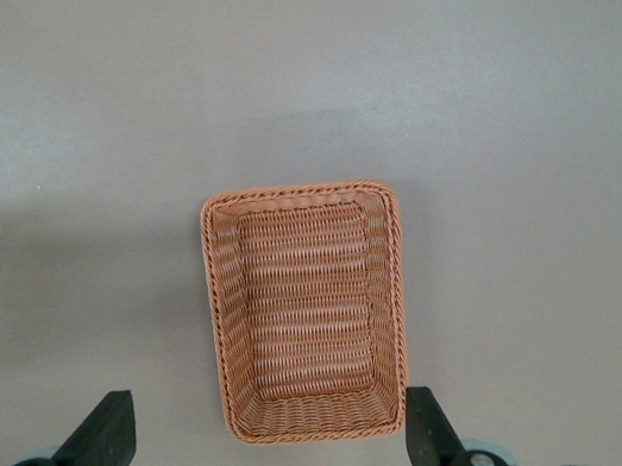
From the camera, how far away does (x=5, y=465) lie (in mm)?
687

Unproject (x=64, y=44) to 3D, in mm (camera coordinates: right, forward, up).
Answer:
(-322, 588, 247)

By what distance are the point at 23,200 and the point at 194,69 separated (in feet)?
0.983

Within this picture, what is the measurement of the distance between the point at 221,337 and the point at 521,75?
19.95 inches

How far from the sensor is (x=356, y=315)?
633 mm

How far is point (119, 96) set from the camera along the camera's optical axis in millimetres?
597

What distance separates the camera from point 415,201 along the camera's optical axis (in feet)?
2.006

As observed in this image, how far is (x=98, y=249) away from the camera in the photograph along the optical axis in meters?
0.631

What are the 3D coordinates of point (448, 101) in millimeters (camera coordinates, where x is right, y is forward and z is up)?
(176, 589, 168)

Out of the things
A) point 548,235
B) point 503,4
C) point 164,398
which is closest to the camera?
point 503,4

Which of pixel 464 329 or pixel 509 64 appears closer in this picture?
pixel 509 64

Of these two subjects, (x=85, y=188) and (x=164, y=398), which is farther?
(x=164, y=398)

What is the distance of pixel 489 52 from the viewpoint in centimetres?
57.8

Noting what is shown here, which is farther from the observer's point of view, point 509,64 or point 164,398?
point 164,398

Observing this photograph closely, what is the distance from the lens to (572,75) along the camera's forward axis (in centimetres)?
58.0

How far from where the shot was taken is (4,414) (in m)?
0.674

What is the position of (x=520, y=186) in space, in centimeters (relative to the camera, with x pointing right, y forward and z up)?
(27.3, 60.5, 6.2)

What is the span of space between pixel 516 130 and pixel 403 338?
30.3 cm

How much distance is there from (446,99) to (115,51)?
0.432 meters

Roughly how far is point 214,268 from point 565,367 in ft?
1.644

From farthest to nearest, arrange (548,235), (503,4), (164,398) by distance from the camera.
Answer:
(164,398) > (548,235) > (503,4)

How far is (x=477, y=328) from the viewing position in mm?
638

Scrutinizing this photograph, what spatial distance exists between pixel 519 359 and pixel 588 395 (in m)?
0.112
